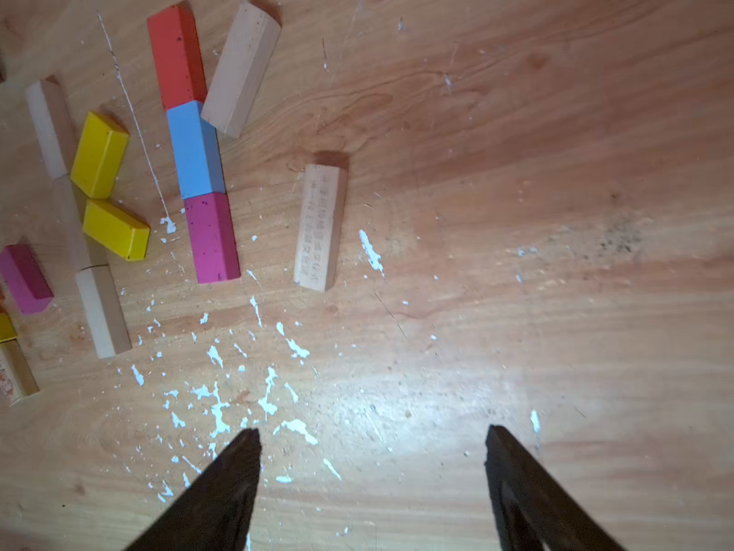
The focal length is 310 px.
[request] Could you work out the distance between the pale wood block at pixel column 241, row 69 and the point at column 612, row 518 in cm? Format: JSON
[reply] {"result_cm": 34.6}
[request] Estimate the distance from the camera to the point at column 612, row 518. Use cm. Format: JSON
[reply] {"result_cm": 18.1}
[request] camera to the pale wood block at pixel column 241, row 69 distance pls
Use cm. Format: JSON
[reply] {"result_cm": 20.3}
